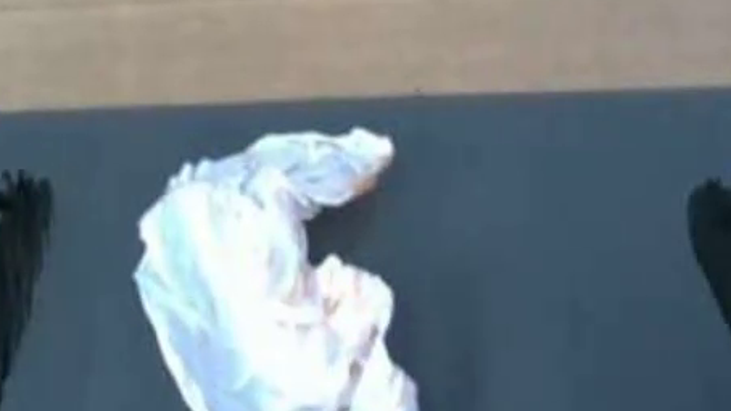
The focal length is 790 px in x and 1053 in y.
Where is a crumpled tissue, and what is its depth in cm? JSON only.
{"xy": [285, 345], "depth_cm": 19.8}
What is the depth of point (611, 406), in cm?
20.7
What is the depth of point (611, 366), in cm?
21.2
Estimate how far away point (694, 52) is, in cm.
26.9
